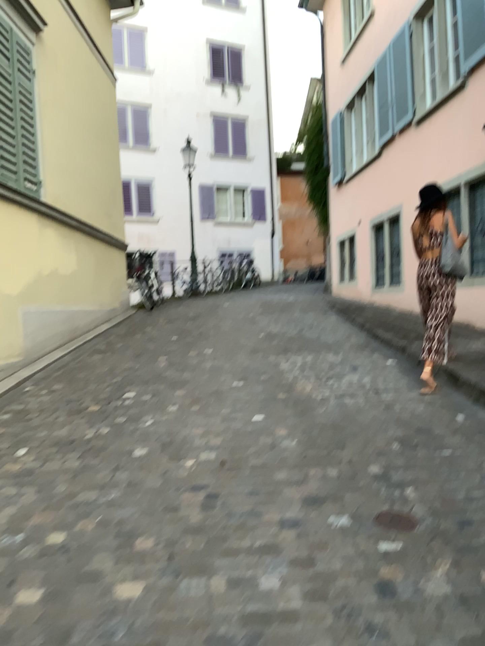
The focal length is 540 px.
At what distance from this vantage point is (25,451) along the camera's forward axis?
10.8 ft

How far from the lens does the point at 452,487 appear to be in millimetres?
2713

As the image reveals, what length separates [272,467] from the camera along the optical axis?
3000 mm

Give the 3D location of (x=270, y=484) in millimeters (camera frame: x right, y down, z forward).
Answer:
(149, 872, 2793)

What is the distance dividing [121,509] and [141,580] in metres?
0.56

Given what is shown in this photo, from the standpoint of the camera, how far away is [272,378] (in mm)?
4836

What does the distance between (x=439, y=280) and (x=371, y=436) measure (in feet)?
5.66

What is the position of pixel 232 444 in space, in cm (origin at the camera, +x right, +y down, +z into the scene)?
(-6, 79, 334)

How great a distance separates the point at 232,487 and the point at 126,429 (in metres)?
1.14

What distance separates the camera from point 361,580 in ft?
6.65

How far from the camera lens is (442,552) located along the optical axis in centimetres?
219

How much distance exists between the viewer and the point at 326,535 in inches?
91.7

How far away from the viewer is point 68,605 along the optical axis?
74.9 inches

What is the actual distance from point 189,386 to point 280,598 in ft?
9.24

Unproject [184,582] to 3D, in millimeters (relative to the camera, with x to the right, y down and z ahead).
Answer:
(-213, 998, 2020)

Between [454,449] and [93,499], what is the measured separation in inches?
80.3

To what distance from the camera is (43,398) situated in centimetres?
437
